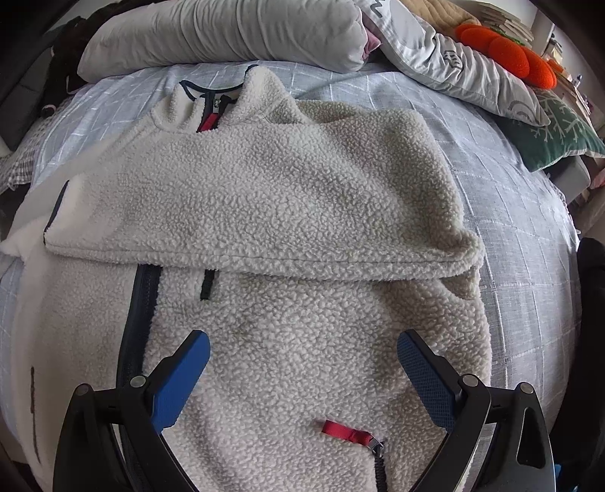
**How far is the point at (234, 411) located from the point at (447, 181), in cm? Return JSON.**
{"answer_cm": 25.2}

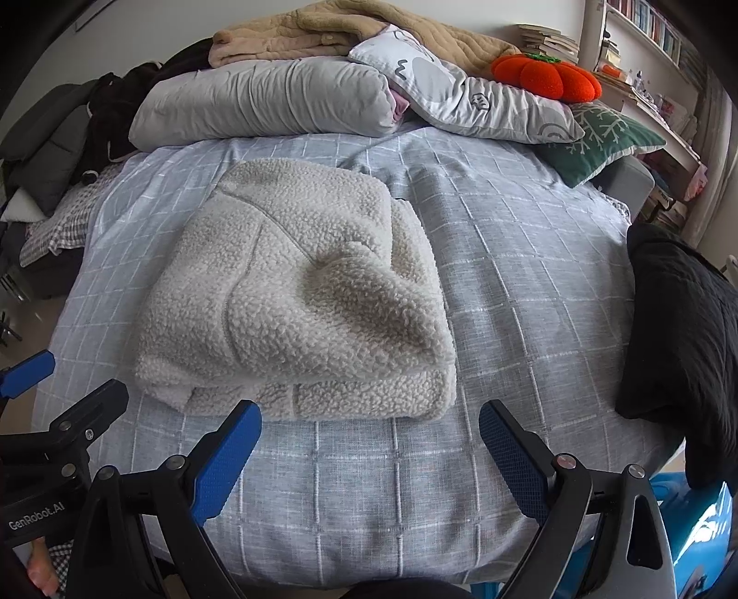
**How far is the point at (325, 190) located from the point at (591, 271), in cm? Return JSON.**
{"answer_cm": 35.5}

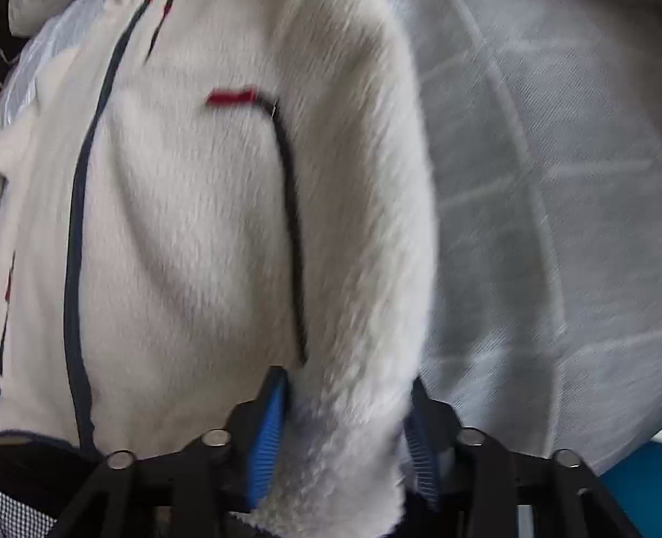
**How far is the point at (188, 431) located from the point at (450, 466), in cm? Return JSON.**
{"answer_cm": 14.9}

